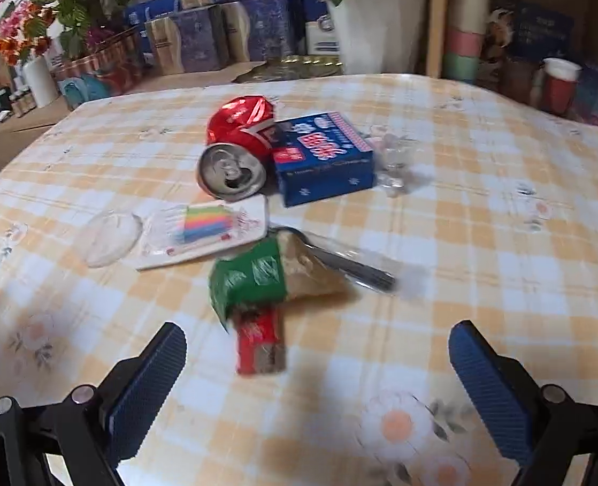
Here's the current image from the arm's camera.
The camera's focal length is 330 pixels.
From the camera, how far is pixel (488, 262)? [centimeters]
Depth: 21.1 cm.
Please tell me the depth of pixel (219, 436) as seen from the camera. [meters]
It's roughly 0.150 m from the lens.
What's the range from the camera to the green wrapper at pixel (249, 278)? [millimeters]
Close to 174 mm.
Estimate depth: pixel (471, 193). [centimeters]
It's 26.5 cm away.
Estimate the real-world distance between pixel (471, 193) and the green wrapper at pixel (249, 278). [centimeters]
Approximately 21.2 cm.
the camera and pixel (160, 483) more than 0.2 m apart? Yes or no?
no
